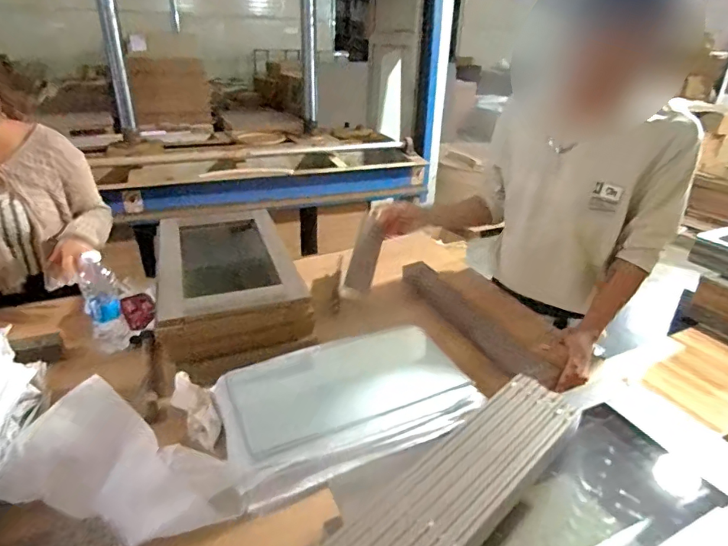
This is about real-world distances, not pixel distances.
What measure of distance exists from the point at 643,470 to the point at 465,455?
0.289 meters

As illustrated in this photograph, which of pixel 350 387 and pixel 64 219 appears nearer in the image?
pixel 350 387

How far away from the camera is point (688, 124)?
3.039 feet

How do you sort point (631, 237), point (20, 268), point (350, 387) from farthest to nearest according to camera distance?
point (20, 268) → point (631, 237) → point (350, 387)

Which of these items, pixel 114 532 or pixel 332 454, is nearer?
pixel 114 532

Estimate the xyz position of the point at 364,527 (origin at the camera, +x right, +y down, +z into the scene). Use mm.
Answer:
(0, 283, 512)

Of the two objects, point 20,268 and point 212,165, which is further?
point 212,165

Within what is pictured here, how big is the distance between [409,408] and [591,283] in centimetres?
54.7

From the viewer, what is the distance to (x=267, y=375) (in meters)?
0.938

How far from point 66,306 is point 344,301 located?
735 millimetres

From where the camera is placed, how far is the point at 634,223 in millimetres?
1021

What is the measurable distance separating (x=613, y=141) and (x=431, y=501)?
0.807 metres

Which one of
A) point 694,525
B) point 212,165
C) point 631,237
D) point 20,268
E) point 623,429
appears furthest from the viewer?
point 212,165

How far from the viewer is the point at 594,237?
103.2 cm

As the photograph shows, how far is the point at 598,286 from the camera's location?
41.26 inches

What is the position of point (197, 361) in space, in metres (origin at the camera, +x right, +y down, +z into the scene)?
(-0.334, 0.178, 0.921)

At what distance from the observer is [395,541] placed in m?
0.501

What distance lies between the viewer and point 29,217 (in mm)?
1130

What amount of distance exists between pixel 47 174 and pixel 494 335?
46.28 inches

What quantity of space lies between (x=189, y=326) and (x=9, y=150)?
70.3 centimetres

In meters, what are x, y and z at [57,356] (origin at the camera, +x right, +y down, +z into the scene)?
(-0.648, 0.175, 0.972)

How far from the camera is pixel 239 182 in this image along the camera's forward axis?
242.6 cm

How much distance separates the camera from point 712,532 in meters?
0.569
